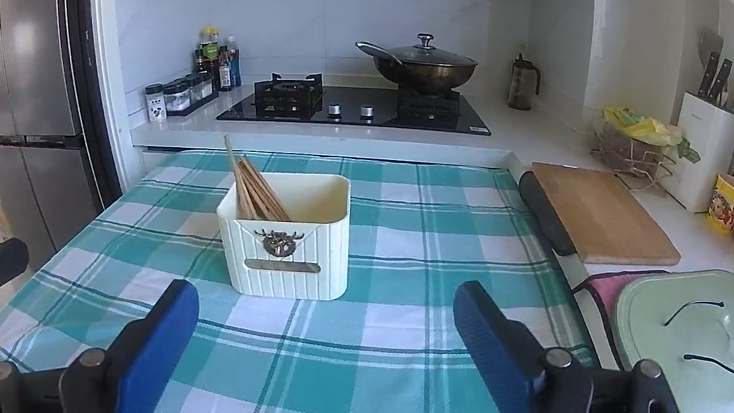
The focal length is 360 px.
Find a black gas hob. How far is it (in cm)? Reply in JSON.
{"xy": [283, 100], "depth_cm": 107.4}
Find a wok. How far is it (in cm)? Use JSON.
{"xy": [425, 68], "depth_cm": 89.7}
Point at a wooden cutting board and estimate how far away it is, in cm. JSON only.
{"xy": [608, 224], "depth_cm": 44.6}
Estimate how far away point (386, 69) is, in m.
0.98
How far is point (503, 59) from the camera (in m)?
1.19
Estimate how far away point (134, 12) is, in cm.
86.6
